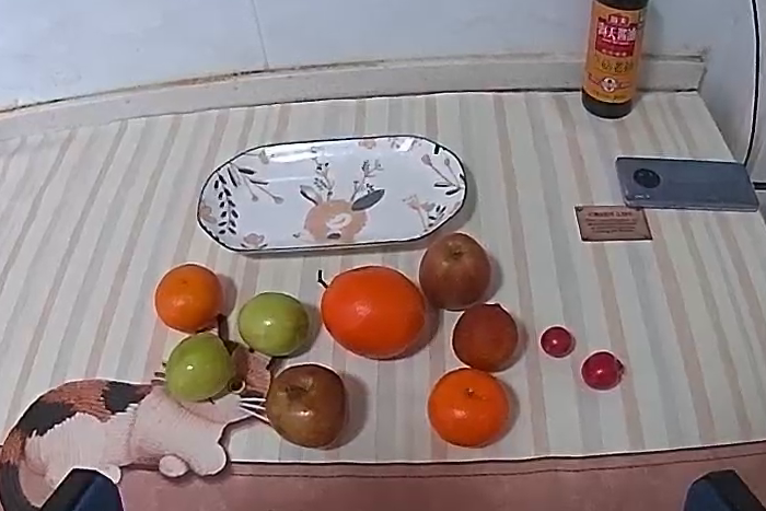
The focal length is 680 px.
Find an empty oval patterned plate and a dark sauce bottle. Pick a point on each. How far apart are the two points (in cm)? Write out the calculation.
Empty oval patterned plate: at (333, 194), depth ≈ 69.5 cm
Dark sauce bottle: at (617, 34), depth ≈ 66.9 cm
Offset in the image plane ≈ 35.0 cm
Depth offset = 69.5 − 66.9 = 2.6 cm
Total distance = √(offset in the image plane² + depth offset²) = √(35.0² + 2.6²) = 35.1 cm
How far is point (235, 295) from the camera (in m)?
0.630
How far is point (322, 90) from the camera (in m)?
0.803
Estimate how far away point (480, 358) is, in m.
0.539
